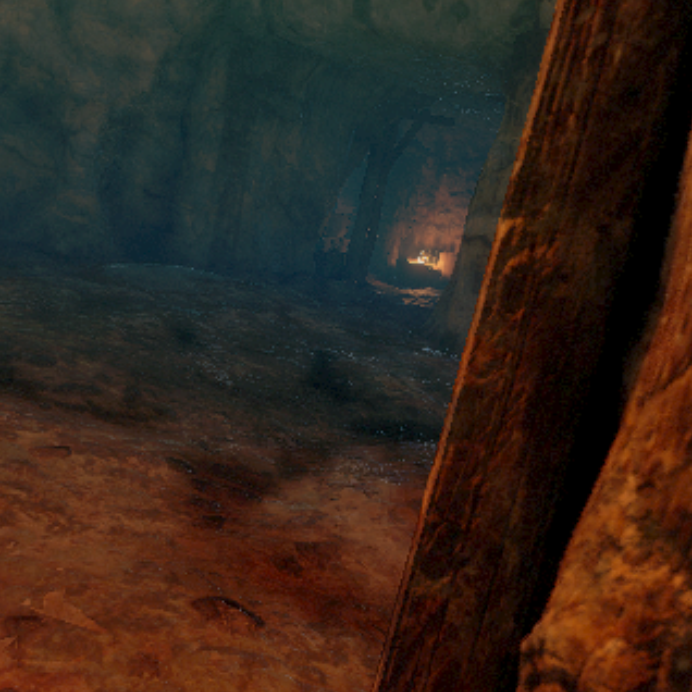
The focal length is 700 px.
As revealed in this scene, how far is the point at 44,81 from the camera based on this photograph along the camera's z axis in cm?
1124

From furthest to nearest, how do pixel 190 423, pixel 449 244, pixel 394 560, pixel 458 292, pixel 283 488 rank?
pixel 449 244 > pixel 458 292 > pixel 190 423 > pixel 283 488 > pixel 394 560

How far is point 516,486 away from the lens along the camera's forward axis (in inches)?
32.9

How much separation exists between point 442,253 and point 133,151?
9945 millimetres

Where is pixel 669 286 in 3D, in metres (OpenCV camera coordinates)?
(0.30, -0.06, 0.67)

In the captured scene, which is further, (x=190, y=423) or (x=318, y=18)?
(x=318, y=18)

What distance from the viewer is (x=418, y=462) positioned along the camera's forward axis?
4905 mm

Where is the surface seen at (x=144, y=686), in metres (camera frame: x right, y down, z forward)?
(-0.67, 1.10, 2.36)

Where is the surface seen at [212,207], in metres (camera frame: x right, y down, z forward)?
(-2.60, -2.69, 13.03)

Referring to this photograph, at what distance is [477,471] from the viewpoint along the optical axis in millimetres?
857

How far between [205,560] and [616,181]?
9.67ft

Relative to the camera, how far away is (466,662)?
34.9 inches

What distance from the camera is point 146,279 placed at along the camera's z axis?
10008 millimetres

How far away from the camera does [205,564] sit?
325cm

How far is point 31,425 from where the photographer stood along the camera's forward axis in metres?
3.90

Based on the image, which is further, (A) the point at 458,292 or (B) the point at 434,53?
(B) the point at 434,53

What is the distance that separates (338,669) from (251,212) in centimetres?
1173

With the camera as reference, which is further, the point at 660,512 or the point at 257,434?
the point at 257,434

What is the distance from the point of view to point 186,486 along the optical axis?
154 inches

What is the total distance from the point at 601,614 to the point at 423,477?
409 centimetres

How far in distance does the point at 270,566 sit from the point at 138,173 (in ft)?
37.0

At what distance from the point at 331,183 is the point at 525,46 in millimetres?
6774

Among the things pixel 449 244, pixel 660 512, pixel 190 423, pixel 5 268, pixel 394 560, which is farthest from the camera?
pixel 449 244
